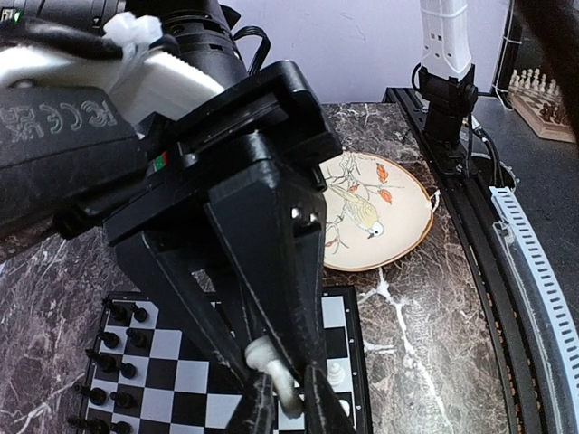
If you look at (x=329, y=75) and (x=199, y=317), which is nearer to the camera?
(x=199, y=317)

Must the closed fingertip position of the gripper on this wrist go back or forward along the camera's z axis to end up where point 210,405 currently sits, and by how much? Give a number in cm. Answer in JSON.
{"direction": "forward", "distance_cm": 14.1}

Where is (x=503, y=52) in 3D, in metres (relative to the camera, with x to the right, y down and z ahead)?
(0.504, -0.375, 0.511)

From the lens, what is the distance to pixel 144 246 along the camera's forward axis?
96 millimetres

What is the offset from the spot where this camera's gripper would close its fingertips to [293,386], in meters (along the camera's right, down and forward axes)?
(0.001, 0.002, 0.000)

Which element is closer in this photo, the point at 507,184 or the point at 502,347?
the point at 502,347

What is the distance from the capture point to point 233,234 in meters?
0.086

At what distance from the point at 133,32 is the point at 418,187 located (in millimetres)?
387

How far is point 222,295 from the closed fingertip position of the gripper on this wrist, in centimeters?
5.7

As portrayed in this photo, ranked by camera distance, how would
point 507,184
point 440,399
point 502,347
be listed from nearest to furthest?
point 440,399 → point 502,347 → point 507,184

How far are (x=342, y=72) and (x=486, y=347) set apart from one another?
588 mm

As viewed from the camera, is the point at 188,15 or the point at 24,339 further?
the point at 24,339

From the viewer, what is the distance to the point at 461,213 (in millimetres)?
373

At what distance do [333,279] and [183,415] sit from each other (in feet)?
0.678

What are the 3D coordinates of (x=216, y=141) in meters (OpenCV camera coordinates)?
(-0.020, -0.023, 0.091)

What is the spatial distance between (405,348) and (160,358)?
239mm

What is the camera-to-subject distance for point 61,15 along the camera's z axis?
81 mm

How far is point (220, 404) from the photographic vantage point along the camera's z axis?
0.768 ft

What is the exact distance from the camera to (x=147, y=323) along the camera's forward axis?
0.961ft

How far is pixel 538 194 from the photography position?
0.374 meters

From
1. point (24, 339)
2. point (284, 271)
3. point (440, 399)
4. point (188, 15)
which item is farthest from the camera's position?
point (24, 339)

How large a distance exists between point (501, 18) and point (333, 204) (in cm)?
59.7

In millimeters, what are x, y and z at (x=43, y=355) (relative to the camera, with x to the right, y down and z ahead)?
(-295, 171, 280)

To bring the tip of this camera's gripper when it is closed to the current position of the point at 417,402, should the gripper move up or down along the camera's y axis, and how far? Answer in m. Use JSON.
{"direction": "down", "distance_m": 0.114}

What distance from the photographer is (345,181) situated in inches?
16.55

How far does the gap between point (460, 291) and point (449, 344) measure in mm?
65

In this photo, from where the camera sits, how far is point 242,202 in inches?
3.27
